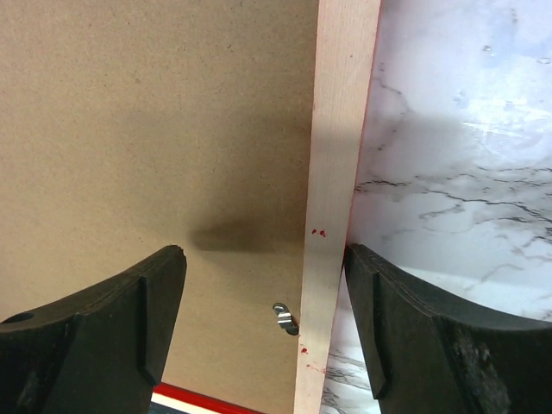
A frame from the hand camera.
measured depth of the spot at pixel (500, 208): 5 inches
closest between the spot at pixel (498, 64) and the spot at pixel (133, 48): the spot at pixel (498, 64)
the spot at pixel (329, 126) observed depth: 4 inches
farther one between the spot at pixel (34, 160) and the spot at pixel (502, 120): the spot at pixel (34, 160)
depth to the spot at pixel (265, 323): 7 inches
